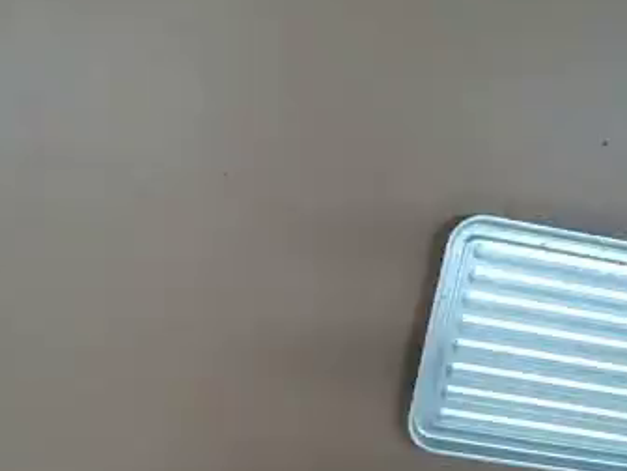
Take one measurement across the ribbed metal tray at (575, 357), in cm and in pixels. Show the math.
Actual size: about 20.0 cm
Edge pixels: (555, 470), (599, 237)
Apparent size = sqrt((599 - 555)^2 + (470 - 237)^2) = 237 px
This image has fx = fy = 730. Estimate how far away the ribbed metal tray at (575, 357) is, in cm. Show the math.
Depth = focal length * actual size / apparent size = 730 * 20.0 / 237 = 61.6 cm
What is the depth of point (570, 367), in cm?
60.3
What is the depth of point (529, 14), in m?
0.547
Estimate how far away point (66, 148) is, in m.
0.544
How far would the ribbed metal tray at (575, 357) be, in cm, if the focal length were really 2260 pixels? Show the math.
Depth = focal length * actual size / apparent size = 2260 * 20.0 / 237 = 190.7 cm
